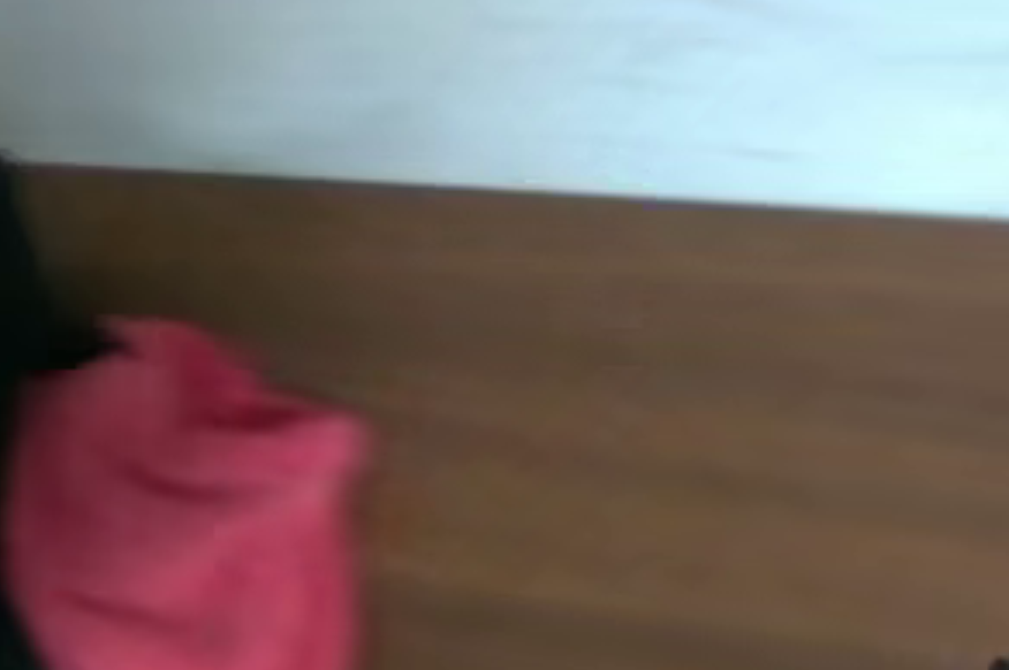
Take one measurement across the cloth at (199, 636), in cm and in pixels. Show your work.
Real size ≈ 8.5 cm
Edges: (30, 628), (355, 644)
Size in pixels = sqrt((355 - 30)^2 + (644 - 628)^2) = 325 px
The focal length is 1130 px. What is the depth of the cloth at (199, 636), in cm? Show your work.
Depth = focal length * real size / size in pixels = 1130 * 8.5 / 325 = 29.6 cm
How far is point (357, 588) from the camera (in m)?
0.324
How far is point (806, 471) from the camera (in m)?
0.329
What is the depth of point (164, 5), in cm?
36.5
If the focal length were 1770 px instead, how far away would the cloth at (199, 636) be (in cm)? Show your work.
Depth = focal length * real size / size in pixels = 1770 * 8.5 / 325 = 46.3 cm
